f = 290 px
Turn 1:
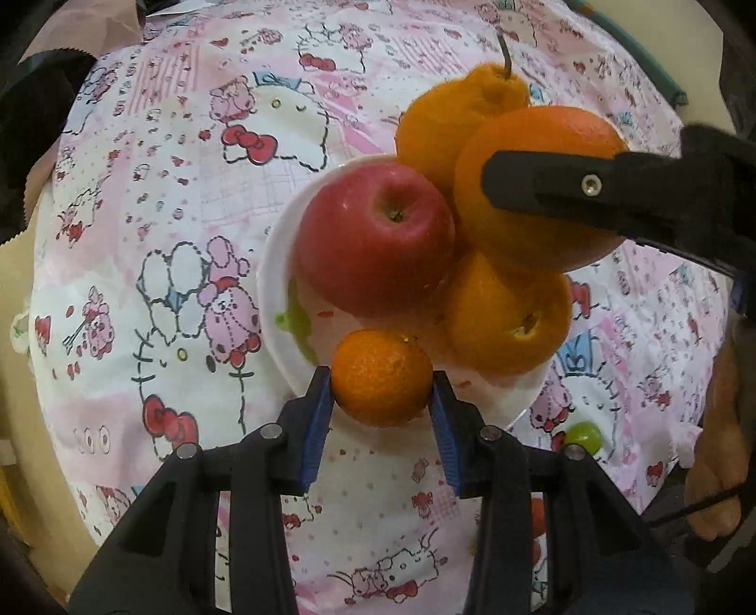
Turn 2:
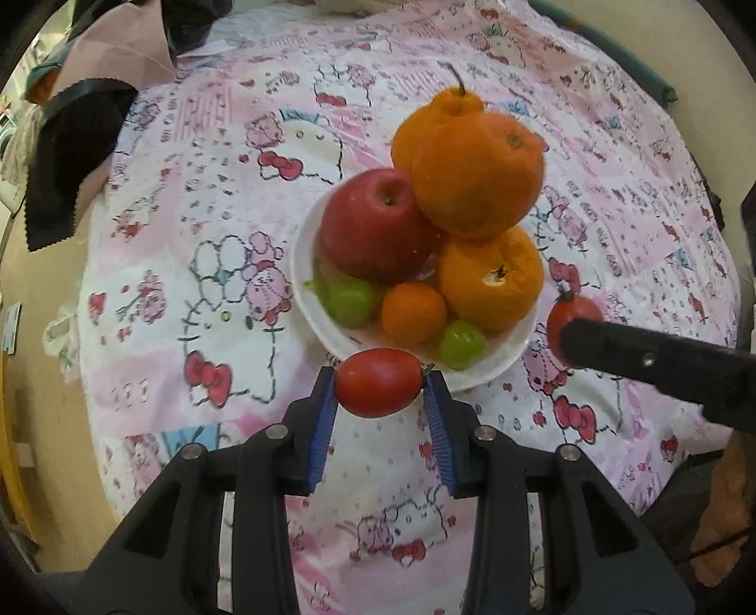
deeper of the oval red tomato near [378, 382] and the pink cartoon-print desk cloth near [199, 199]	The pink cartoon-print desk cloth
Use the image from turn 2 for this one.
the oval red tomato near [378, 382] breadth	1.4 inches
